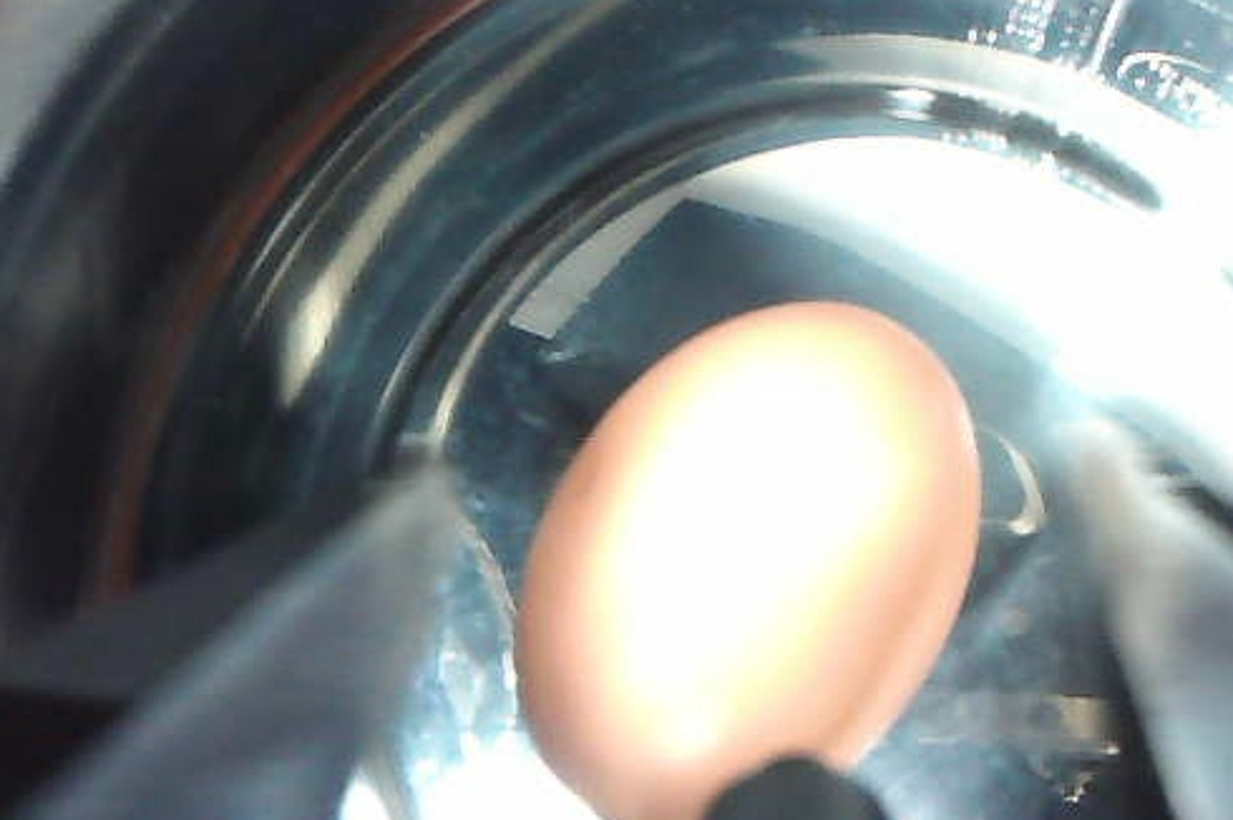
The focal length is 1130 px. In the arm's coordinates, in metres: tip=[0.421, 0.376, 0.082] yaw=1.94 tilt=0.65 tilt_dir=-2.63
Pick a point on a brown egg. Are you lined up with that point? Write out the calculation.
Brown egg: at (753, 554)
Where the gripper would land if it went straight down: (776, 467)
Offset right in the image ≈ 0.001 m
Offset up in the image ≈ -0.011 m
Image right, in the arm's axes = (cos(yaw), sin(yaw)) = (cos(1.94), sin(1.94)) = (-0.361, 0.933)
Image up, in the arm's axes = (-sin(yaw), cos(yaw)) = (-0.933, -0.361)
Move = offset right × image right + offset up × image up = 0.001 × (-0.361, 0.933) + (-0.011) × (-0.933, -0.361) = (0.010, 0.005) m
Goal = tip + move = (0.421, 0.376) + (0.010, 0.005) = (0.431, 0.381) m
Distance to move = √(0.010² + 0.005²) = 0.011 m
Lined up (within 0.02 m)? 0.011 < 0.02, so yes
